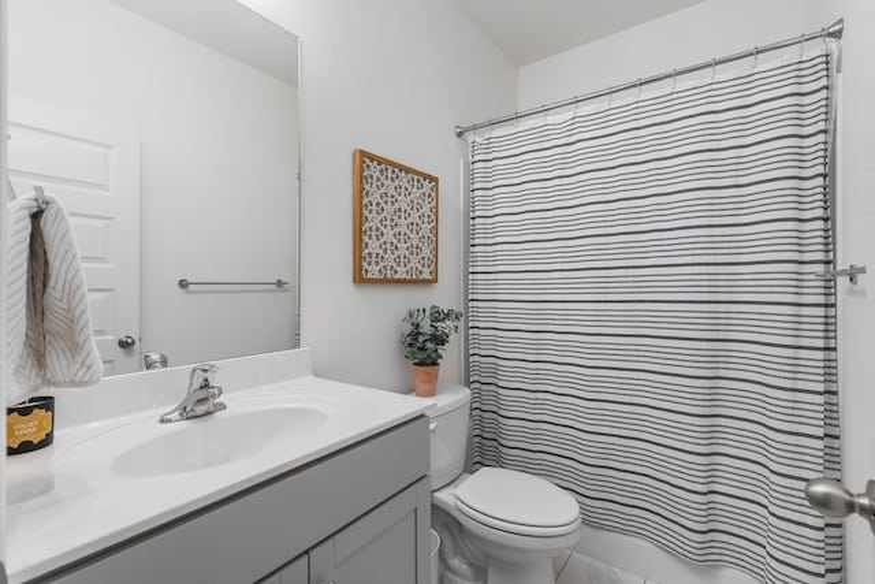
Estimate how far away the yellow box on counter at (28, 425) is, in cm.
69.9
